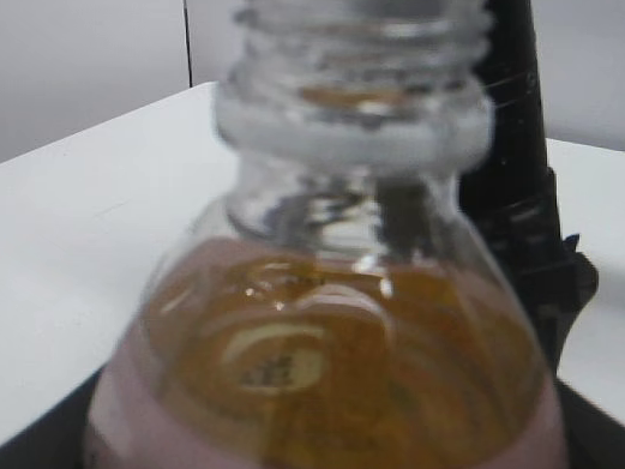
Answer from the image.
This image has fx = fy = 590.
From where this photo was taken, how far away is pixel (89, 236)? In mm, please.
around 416 mm
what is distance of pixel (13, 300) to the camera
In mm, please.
around 352 mm
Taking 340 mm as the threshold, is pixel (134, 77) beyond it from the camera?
yes
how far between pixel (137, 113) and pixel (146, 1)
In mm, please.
around 166 mm
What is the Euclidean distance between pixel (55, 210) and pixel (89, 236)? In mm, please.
around 52 mm
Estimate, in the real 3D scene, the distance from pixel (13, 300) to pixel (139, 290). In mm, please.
around 72 mm
